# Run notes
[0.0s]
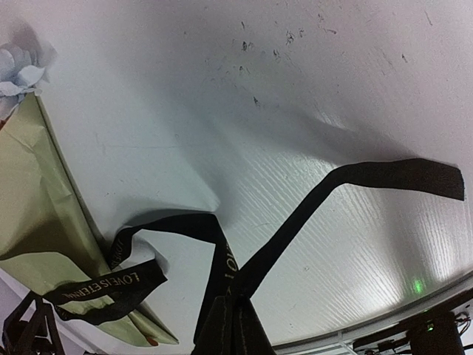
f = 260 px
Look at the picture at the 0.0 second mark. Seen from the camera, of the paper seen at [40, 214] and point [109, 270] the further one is point [109, 270].
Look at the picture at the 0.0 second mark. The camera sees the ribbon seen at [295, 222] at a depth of 7.1 inches.
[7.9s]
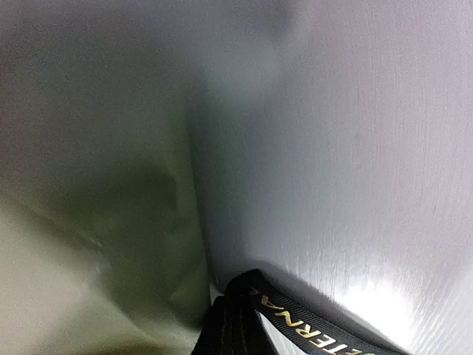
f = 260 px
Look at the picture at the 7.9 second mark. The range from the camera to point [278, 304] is 3.1 inches.
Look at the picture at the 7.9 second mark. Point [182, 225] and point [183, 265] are 0.7 inches apart.
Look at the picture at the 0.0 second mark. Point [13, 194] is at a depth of 7.0 inches.
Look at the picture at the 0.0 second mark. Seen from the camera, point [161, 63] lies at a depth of 5.8 inches.
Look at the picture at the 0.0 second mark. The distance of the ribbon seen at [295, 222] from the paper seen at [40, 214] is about 9.2 inches.
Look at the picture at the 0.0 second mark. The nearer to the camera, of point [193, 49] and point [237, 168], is point [193, 49].
